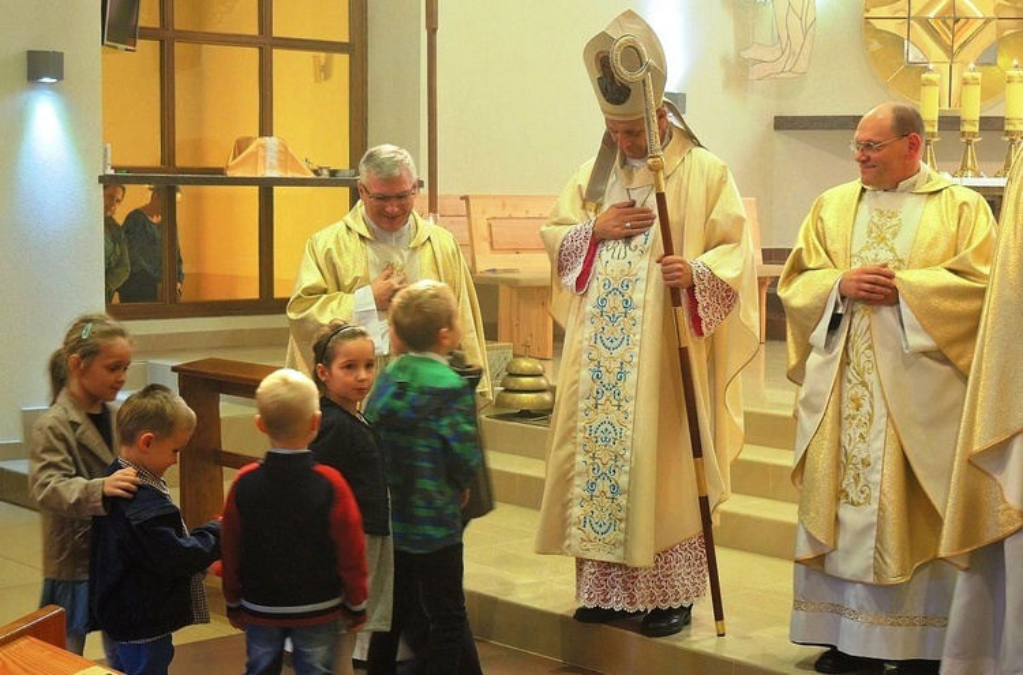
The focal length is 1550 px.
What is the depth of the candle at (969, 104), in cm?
656.6
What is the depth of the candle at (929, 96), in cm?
633.6
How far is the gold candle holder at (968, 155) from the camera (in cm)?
667.6
